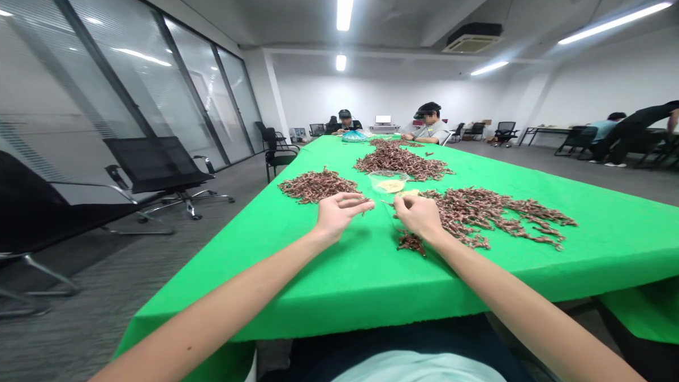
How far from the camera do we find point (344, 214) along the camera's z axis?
325mm

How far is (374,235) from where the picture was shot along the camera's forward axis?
0.384m

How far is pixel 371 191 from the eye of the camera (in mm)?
612

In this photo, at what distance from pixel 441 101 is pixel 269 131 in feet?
23.002

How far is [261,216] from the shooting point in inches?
19.74

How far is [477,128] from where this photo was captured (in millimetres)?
6807

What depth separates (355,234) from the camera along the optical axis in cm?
39.1

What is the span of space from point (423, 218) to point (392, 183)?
336 millimetres

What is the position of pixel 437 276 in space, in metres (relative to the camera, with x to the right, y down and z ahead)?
(0.155, 0.179, 0.267)

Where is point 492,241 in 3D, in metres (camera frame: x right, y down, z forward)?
(0.315, 0.139, 0.332)

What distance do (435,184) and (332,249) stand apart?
0.492 metres

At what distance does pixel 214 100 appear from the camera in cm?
596.4

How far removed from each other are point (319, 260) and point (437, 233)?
216mm

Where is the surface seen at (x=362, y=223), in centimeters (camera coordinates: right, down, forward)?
(5.8, 10.5, 43.4)

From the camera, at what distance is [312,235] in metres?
0.300

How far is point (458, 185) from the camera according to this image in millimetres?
597

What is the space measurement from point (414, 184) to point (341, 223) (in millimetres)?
443
